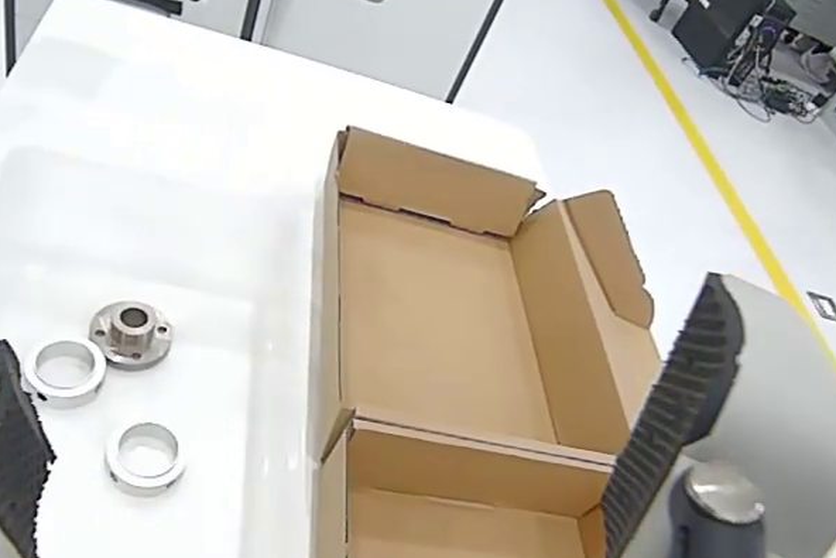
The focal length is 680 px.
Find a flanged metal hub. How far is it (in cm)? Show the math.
Position in the image: (132, 328)
Edges: (129, 301), (129, 370)
Span in the image = 370 − 301 = 69 px
True span ≈ 4.9 cm
Depth = focal length × true span / span in the image = 680 × 4.9 / 69 = 48.3 cm
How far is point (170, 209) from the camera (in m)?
0.58
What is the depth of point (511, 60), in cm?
283.9
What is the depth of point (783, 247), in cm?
253.2
